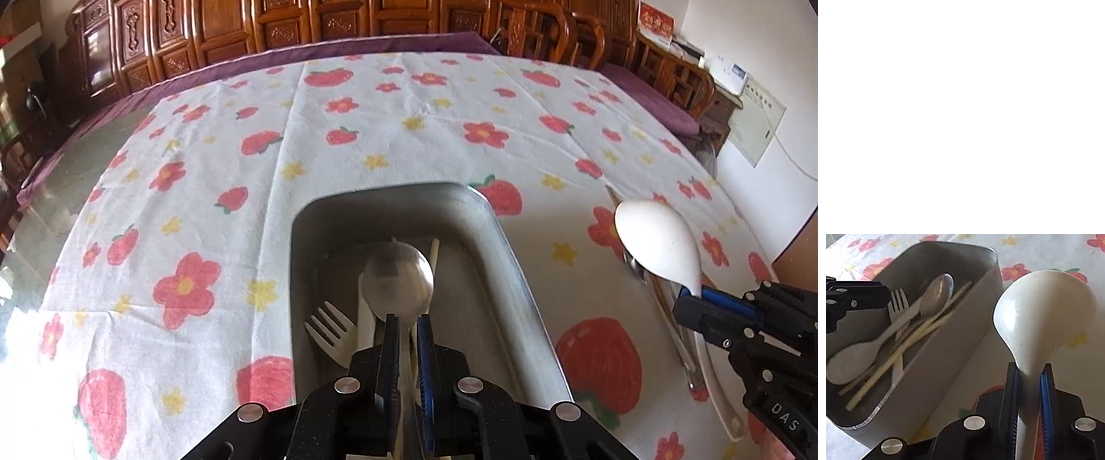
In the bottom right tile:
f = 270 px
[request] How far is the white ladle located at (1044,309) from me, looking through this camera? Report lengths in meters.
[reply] 0.12 m.
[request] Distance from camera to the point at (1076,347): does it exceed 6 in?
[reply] Yes.
